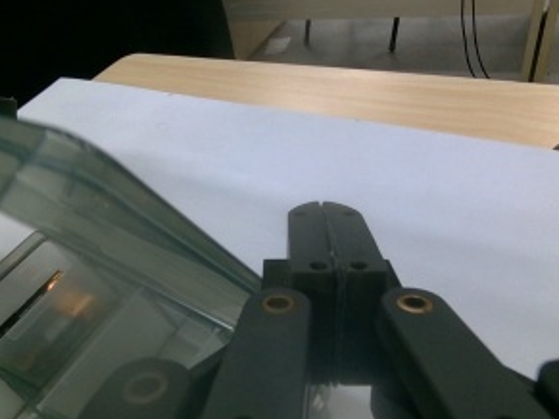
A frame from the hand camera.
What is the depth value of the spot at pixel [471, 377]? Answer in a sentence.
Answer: The range from the camera to the spot at pixel [471, 377] is 53 mm.
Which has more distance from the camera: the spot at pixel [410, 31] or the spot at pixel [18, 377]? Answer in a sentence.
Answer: Depth comparison of the spot at pixel [18, 377] and the spot at pixel [410, 31]: the farther is the spot at pixel [410, 31].
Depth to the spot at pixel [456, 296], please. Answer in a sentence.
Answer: The spot at pixel [456, 296] has a depth from the camera of 199 mm.
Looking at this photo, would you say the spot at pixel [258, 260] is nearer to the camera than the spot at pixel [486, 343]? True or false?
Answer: False
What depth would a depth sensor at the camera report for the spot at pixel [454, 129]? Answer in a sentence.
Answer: From the viewpoint of this photo, the spot at pixel [454, 129] is 314 mm away.
